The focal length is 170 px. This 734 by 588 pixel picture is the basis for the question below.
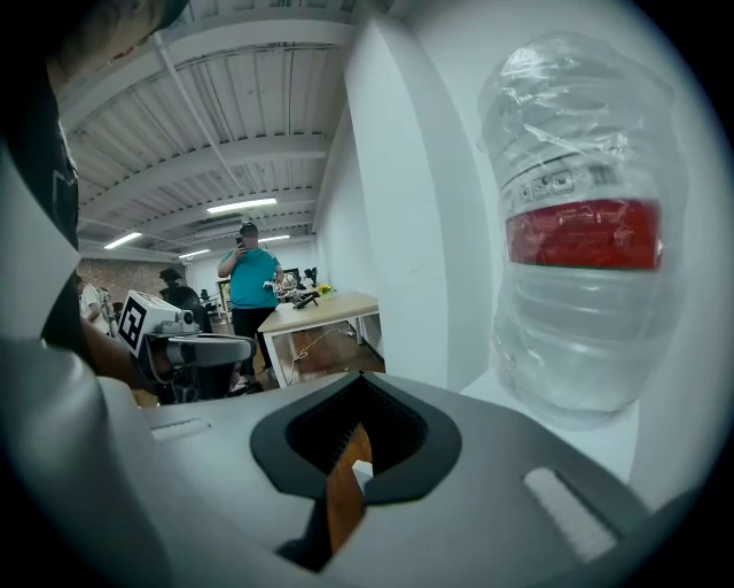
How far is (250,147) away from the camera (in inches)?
67.91

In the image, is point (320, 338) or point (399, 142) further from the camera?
point (320, 338)

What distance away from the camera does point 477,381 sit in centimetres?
26.5

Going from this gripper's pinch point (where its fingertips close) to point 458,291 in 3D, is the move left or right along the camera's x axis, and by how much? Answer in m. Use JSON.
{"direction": "right", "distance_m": 0.287}

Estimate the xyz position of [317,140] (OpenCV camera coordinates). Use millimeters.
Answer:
(-747, -2218, 2055)

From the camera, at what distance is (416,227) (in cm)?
57.2

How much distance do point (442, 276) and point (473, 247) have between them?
0.15 metres

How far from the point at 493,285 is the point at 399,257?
15.08 inches

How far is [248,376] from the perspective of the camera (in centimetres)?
143.3

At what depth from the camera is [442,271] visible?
50.1 cm

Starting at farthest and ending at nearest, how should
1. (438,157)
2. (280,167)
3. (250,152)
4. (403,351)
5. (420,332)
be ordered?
(280,167) → (250,152) → (403,351) → (420,332) → (438,157)

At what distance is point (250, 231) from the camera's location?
60.12 inches

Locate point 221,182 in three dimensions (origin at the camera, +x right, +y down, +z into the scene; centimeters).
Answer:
(-256.1, -190.2, 222.0)

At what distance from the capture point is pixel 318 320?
1.22 meters

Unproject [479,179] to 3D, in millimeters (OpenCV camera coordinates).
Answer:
(423, -414, 520)

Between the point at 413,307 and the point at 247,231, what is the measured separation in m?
1.74

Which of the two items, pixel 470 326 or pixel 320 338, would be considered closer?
pixel 470 326

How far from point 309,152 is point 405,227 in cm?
245.0

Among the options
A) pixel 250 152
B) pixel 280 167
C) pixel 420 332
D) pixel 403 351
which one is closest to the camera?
pixel 420 332

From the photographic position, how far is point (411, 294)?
2.218 ft

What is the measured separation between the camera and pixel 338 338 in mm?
2503

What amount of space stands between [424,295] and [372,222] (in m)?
0.51

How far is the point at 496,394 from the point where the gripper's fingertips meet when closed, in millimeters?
272

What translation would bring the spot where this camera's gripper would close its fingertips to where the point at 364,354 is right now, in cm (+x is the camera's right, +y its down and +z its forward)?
(-3.2, 70.3, 186.1)

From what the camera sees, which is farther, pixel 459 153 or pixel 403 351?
pixel 403 351

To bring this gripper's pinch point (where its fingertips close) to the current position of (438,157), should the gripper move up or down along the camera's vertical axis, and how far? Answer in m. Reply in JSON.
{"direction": "up", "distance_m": 0.472}

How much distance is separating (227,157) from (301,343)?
2.89 metres
